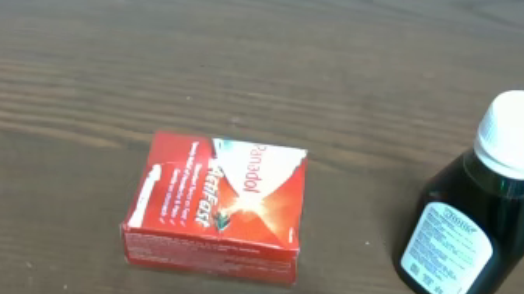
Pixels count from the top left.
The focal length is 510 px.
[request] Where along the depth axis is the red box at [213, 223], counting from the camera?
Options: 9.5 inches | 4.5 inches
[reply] 9.5 inches
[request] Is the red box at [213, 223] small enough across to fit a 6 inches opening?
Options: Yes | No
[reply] Yes
